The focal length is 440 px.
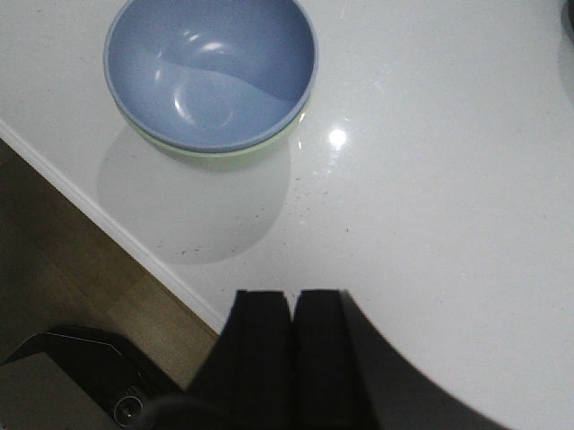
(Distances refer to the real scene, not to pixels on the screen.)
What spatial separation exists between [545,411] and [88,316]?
2.940 ft

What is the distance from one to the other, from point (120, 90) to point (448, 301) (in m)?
0.25

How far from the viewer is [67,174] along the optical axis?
1.052 feet

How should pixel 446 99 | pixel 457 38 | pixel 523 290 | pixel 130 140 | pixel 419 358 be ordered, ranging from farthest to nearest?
pixel 457 38, pixel 446 99, pixel 130 140, pixel 523 290, pixel 419 358

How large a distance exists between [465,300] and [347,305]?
228 millimetres

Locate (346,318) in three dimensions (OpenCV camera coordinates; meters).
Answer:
(0.014, 0.025, 0.099)

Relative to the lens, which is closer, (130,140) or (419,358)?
(419,358)

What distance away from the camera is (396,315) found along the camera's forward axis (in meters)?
0.29

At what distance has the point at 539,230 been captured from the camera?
0.33 m

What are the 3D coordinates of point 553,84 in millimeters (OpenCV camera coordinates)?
(231, -103, 382)

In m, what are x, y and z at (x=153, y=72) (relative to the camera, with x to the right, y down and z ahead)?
(-0.093, -0.095, 0.318)

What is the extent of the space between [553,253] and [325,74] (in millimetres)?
220

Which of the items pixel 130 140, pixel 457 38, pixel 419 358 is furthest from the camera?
pixel 457 38

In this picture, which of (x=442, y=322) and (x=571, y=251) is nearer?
(x=442, y=322)

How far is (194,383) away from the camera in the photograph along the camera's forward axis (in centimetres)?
8.0

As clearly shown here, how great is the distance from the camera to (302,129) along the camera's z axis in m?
0.35

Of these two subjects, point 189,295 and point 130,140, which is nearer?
point 189,295

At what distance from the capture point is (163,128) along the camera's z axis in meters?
0.31

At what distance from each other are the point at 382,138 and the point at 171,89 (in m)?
0.17

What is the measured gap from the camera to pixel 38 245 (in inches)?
39.55

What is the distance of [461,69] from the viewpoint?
38.2 cm

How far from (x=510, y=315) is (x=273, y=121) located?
0.21 metres

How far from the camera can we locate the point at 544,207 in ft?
1.09
